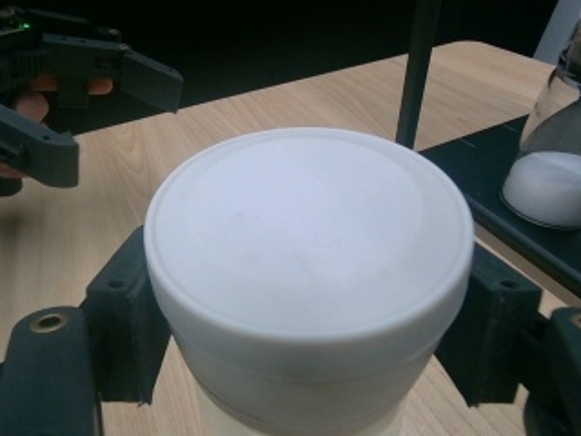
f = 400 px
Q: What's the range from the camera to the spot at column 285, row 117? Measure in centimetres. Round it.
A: 41 cm
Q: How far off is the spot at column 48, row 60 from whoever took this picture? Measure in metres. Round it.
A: 0.21 m
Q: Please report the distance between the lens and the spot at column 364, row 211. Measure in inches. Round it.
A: 3 in
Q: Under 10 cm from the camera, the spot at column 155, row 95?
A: No
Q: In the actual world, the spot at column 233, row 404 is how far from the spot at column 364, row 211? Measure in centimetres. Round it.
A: 4 cm
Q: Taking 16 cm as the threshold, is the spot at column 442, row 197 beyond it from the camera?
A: No
